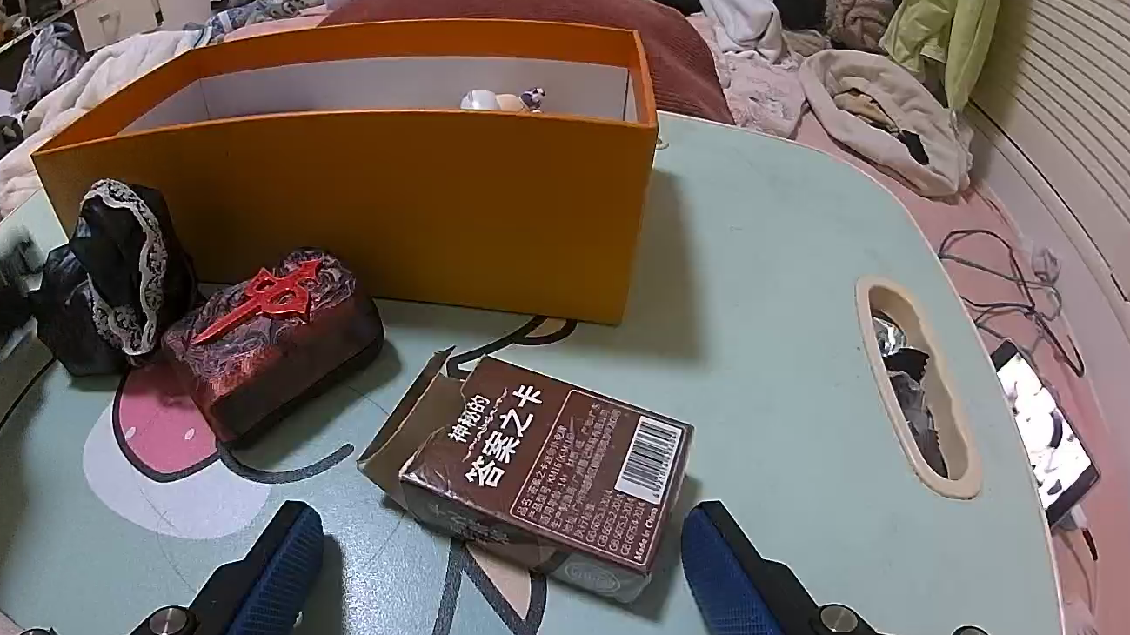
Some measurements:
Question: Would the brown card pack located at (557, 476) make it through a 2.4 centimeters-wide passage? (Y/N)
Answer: N

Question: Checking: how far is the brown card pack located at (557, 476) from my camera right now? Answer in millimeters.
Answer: 108 millimeters

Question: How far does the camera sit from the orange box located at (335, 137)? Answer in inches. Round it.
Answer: 5 inches

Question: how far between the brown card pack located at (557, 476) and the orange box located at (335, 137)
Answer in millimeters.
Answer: 103 millimeters

